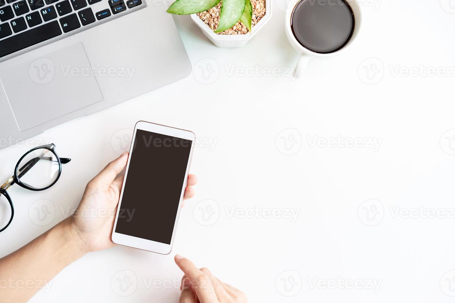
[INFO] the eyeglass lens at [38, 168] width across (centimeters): 5
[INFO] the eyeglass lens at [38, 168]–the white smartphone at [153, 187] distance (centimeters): 14
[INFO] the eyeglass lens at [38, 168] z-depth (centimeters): 46
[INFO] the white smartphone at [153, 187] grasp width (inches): 3
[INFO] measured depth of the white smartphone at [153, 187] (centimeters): 45
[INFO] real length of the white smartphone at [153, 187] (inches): 6
